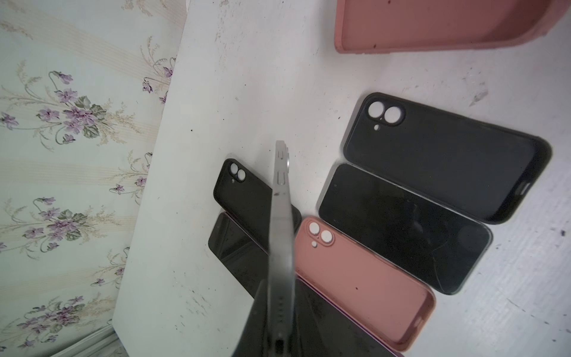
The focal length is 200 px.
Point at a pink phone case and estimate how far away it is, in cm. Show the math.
Position in the image: (387, 301)
Endpoints: (340, 310), (375, 254)
Size in pixels = √((375 - 340)² + (310 - 254)²) = 66 px
True size ≈ 7.8 cm
Distance from the camera = focal length · true size / size in pixels = 200 · 7.8 / 66 = 23.6 cm
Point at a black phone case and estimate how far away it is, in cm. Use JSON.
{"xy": [473, 164], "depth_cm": 18.0}
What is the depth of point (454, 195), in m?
0.186
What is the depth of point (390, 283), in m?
0.213
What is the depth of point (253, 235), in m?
0.298
